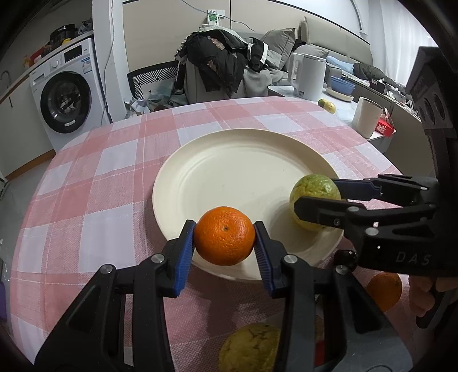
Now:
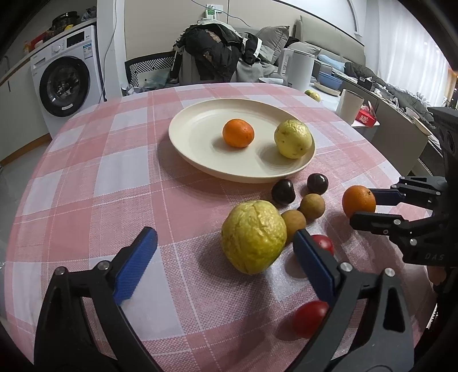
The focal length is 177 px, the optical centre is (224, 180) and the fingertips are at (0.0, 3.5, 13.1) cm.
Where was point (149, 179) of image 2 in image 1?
[135, 259]
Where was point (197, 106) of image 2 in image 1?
[191, 145]
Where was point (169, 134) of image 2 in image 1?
[154, 194]
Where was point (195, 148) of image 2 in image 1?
[189, 215]
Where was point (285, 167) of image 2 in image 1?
[303, 247]
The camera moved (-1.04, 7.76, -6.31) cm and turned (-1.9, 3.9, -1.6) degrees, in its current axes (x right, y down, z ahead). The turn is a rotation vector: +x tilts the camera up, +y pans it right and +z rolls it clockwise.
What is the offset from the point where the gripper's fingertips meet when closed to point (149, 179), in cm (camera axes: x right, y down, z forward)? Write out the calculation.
Match in image 1: (135, 259)
Lens distortion: too large to triangulate
Depth by eye: about 21.8 cm
Right of the camera: about -9.9 cm
Down from the camera: about -0.1 cm
Offset = (right, down, depth) - fingertips = (-9.9, -0.1, 21.8) - (0.0, 3.5, 13.1) = (-9.9, -3.6, 8.7) cm
Between the fingers? no
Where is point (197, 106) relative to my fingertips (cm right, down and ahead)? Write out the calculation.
Match in image 1: (191, 145)
Lens distortion: too large to triangulate
Depth by eye: about 31.2 cm
Right of the camera: about -5.2 cm
Down from the camera: about -14.0 cm
Offset = (right, down, depth) - fingertips = (-5.2, -14.0, 31.2) - (0.0, 3.5, 13.1) = (-5.2, -17.5, 18.1) cm
Between the fingers? no
